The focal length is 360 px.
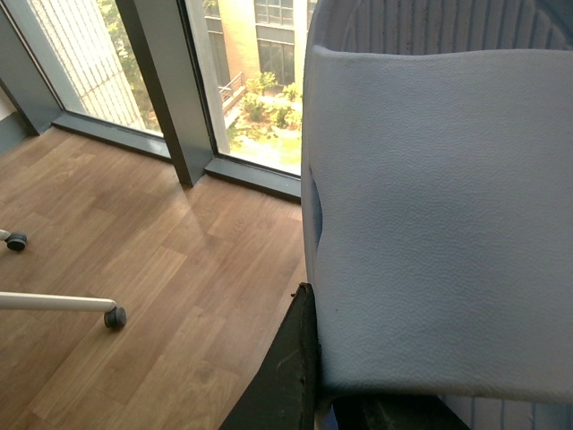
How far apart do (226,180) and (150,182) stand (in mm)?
266

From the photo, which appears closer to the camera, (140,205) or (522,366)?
(522,366)

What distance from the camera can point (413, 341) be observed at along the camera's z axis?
6.1 cm

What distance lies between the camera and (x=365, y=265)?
0.07m

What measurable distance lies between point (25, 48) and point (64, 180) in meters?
0.50

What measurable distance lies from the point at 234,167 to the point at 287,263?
414 mm

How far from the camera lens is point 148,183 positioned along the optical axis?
1.23 metres

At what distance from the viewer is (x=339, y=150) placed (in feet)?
0.25

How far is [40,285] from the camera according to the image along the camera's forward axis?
3.220 ft

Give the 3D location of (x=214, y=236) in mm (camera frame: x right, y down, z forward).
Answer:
(-213, 52, 1058)

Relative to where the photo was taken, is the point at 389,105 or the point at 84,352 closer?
the point at 389,105

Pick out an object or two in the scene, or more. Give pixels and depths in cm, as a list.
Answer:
- chair caster (113, 315): 86.4 cm

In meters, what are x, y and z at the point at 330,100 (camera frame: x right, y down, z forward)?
(0.010, -0.027, 0.081)

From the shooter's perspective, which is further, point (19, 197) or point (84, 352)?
point (19, 197)

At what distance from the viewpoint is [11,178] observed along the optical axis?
128.9cm

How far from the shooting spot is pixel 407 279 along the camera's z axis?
65 mm

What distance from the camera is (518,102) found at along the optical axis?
0.07 metres

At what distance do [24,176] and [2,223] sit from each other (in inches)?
9.17
